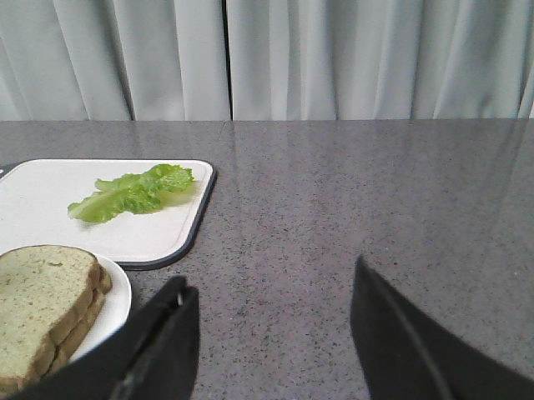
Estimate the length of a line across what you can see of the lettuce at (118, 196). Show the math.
Physical size ≈ 14.9 cm
Edges: (68, 209), (192, 179)
Size in the image = √((192 − 68)² + (209 − 179)²) = 128 px
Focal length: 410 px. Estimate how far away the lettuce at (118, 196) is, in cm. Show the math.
Distance = focal length × physical size / size in the image = 410 × 14.9 / 128 = 47.7 cm
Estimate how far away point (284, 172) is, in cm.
60.3
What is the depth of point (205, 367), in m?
0.33
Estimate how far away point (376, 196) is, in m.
0.54
